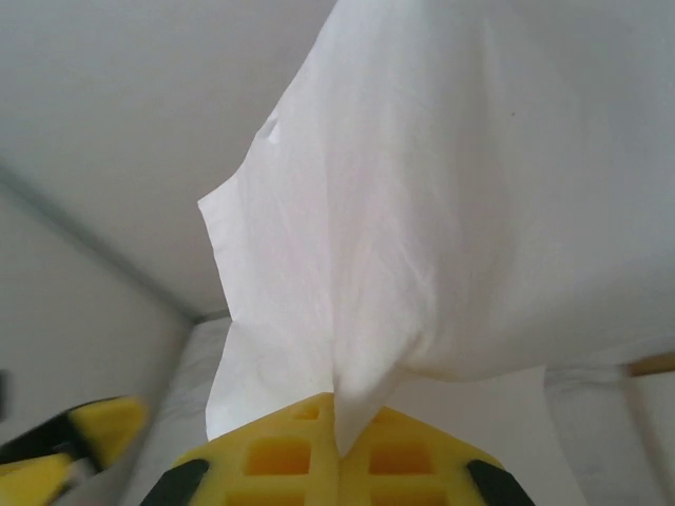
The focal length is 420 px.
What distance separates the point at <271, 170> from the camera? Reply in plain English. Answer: The z-distance from the camera to the point at <271, 170> is 132 mm.
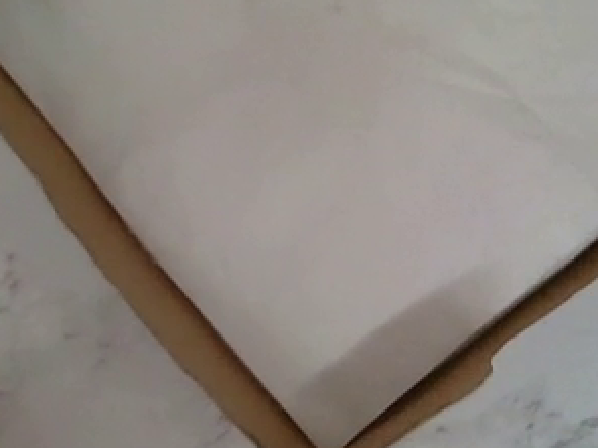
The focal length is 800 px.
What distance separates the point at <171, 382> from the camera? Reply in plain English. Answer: The z-distance from the camera to the point at <171, 382> is 284 mm.
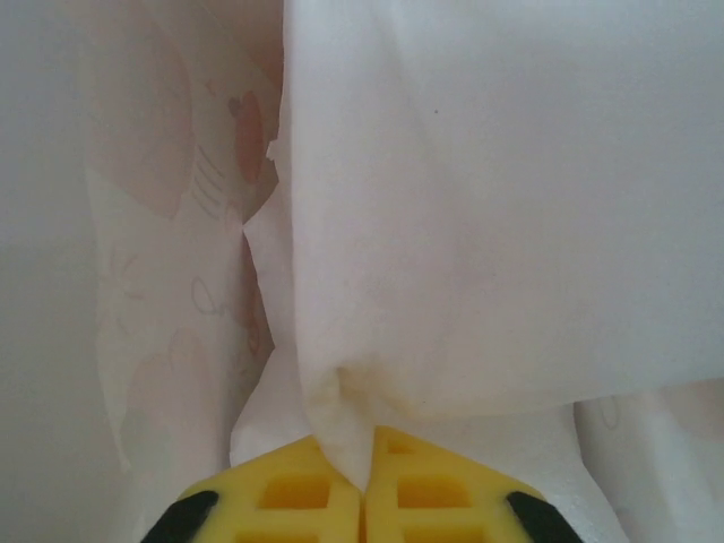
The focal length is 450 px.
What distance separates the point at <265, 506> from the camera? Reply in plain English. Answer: The z-distance from the camera to the point at <265, 506> is 65 mm.
